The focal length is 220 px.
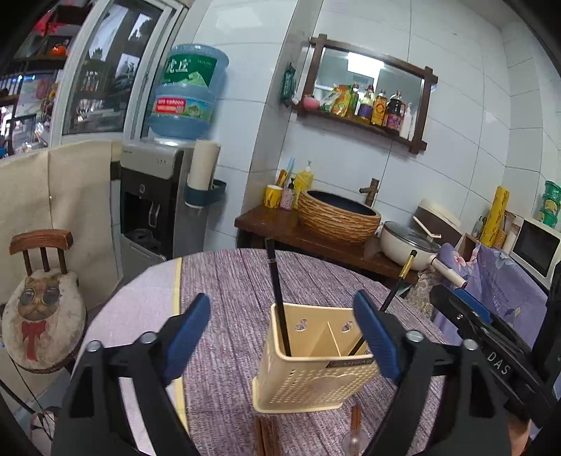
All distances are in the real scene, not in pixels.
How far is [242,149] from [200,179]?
246 mm

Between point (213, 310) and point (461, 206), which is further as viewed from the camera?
point (461, 206)

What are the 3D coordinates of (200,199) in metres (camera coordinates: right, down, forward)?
(-0.282, -0.127, 0.704)

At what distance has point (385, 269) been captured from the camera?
2.488 ft

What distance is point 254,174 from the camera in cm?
90.7

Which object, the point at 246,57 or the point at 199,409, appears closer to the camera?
the point at 199,409

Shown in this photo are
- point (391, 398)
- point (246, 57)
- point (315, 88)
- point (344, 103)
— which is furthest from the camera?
point (315, 88)

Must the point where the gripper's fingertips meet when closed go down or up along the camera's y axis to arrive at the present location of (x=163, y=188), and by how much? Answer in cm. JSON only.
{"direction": "up", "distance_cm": 19.5}

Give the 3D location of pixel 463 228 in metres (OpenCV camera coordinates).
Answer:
(1.169, -0.048, 1.010)

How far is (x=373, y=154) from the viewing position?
1048 mm

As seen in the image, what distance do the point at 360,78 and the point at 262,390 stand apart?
136.1cm

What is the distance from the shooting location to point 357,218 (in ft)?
2.536

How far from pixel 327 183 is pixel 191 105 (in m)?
0.815

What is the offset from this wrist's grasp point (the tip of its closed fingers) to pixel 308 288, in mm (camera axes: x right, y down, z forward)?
(66, 94, 383)

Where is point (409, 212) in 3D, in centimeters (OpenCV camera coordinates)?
(74.5, -13.8, 108.9)

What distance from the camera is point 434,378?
0.935ft

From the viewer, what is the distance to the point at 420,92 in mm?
836

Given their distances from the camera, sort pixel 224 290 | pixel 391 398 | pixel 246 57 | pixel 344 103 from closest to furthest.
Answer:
pixel 391 398
pixel 224 290
pixel 246 57
pixel 344 103

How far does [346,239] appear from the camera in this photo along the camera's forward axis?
0.824 m

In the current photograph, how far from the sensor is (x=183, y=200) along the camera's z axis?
28.44 inches

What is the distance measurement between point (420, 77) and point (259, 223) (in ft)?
4.105

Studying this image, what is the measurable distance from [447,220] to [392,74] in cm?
86.4

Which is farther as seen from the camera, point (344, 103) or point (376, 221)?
point (344, 103)

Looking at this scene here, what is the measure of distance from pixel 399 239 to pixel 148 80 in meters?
1.255

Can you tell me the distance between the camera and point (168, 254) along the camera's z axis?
76.0 cm

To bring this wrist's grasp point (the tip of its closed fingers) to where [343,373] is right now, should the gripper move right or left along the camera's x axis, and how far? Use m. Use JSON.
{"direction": "right", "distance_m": 0.063}

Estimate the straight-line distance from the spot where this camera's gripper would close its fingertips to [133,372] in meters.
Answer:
0.097
